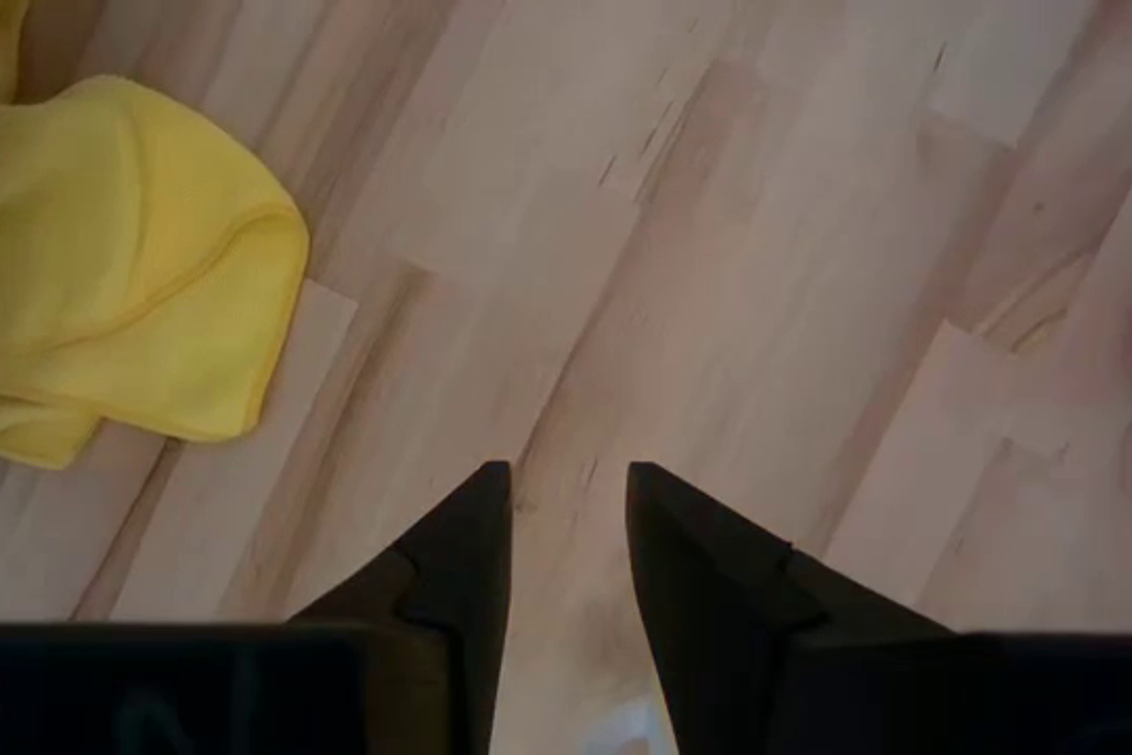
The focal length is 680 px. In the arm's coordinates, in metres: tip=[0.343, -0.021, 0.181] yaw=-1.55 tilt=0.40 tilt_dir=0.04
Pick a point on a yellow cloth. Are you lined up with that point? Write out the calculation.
Yellow cloth: pixel (78, 238)
Where the gripper would land: (547, 452)
Offset right in the image ≈ -0.189 m
Offset up in the image ≈ 0.089 m
Image right, in the arm's axes = (cos(yaw), sin(yaw)) = (cos(-1.55), sin(-1.55)) = (0.021, -1.000)
Image up, in the arm's axes = (-sin(yaw), cos(yaw)) = (1.000, 0.021)
Move = offset right × image right + offset up × image up = -0.189 × (0.021, -1.000) + 0.089 × (1.000, 0.021) = (0.085, 0.191) m
New position = tip + move = (0.343, -0.021) + (0.085, 0.191) = (0.428, 0.170) m
Length of the move = √(0.085² + 0.191²) = 0.209 m
Lined up (within 0.02 m)? 0.209 ≥ 0.02, so no
